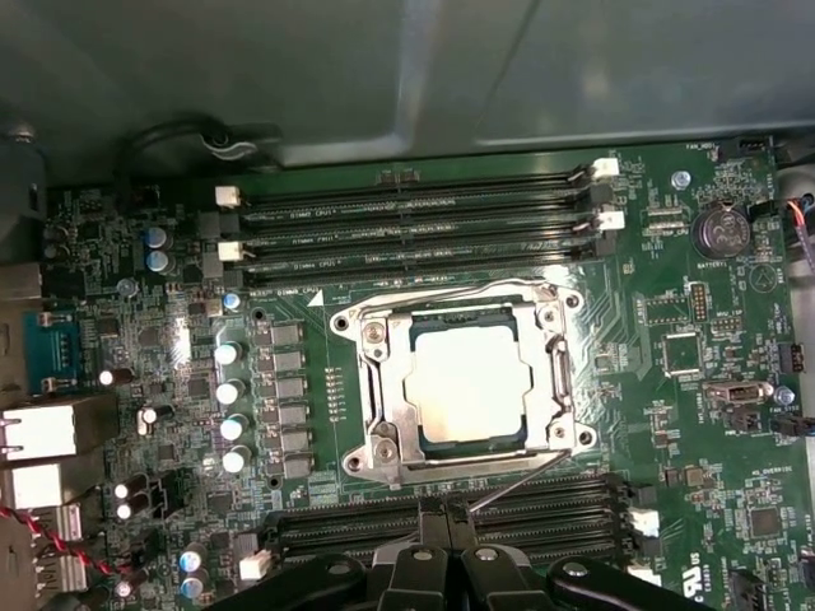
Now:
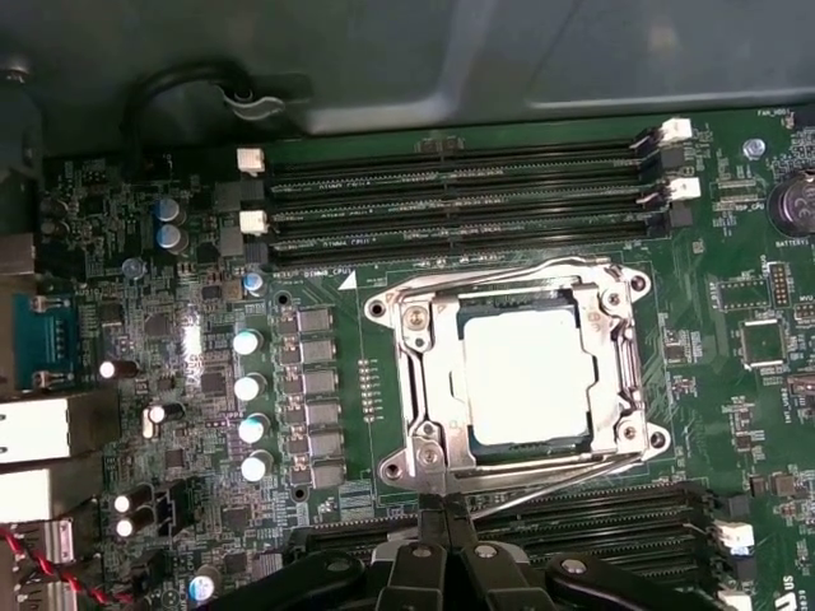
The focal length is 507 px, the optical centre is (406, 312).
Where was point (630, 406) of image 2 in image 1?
[561, 409]
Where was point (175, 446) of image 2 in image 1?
[166, 441]
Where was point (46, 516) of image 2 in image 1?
[57, 502]
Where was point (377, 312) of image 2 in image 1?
[341, 326]
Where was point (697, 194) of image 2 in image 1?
[621, 226]
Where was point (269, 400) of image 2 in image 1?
[247, 402]
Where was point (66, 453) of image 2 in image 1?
[73, 451]
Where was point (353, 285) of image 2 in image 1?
[320, 303]
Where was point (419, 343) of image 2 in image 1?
[377, 353]
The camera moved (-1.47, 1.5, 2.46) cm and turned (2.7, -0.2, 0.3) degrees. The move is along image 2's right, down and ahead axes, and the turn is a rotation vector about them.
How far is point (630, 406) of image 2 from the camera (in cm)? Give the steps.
Match in image 1: (561, 409)
Lens distortion: small
Corrected for the turn = (561, 409) rotated by (-2.7, 0.2, -0.3) degrees = (565, 433)
Disparity in x = 565 - 630 = -65 px
Pixels from centre = 565 - 406 = 159 px
Depth = (focal length · move right - pixels from centre · move ahead) / disparity = (507 · (-1.47) - 159 · 2.46) / (-65) = (-745.29 - 391.14) / (-65) = -1136.43 / (-65) = 17.5 cm
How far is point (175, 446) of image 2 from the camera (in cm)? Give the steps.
Match in image 1: (166, 441)
Lens distortion: small
Corrected for the turn = (166, 441) rotated by (-2.7, 0.2, -0.3) degrees = (166, 468)
Disparity in y = 468 - 446 = 22 px
Pixels from centre = 468 - 312 = 156 px
Depth = (focal length · move down - pixels from centre · move ahead) / disparity = (507 · 1.5 - 156 · 2.46) / 22 = (760.5 - 383.76) / 22 = 376.74 / 22 = 17.1 cm
